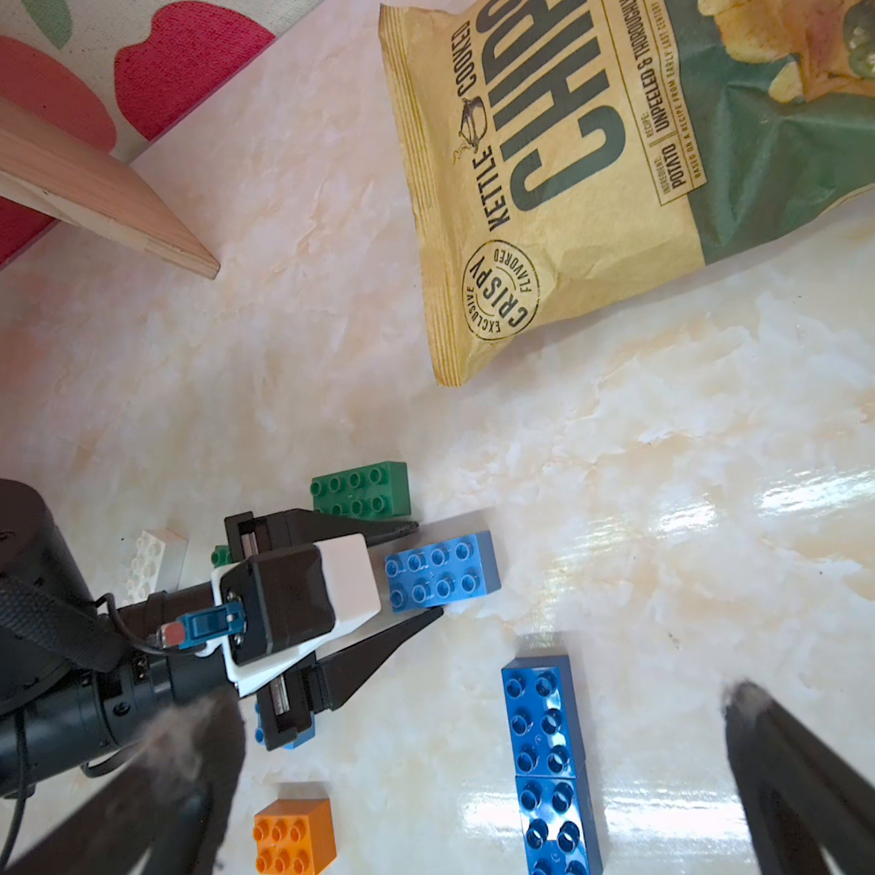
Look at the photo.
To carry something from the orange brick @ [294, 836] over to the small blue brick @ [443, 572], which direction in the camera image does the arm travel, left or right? right
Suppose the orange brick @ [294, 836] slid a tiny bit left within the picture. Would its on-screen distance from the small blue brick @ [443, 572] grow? yes
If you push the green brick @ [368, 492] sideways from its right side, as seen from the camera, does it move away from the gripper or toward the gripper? away from the gripper
